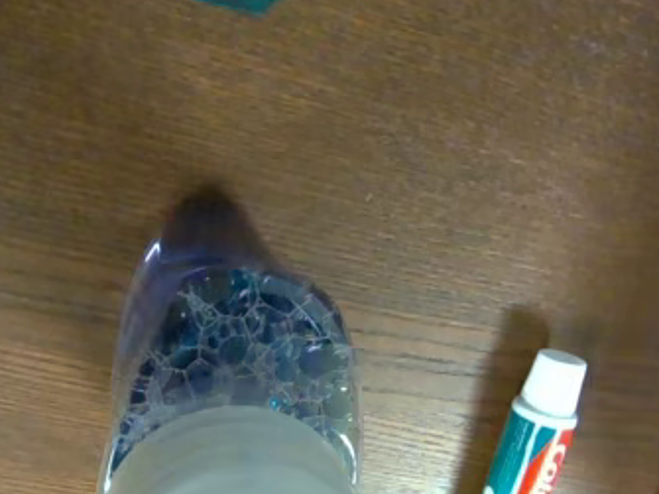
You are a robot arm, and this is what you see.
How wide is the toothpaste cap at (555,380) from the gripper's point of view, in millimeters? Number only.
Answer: 17
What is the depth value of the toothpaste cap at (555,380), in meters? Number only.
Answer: 0.217
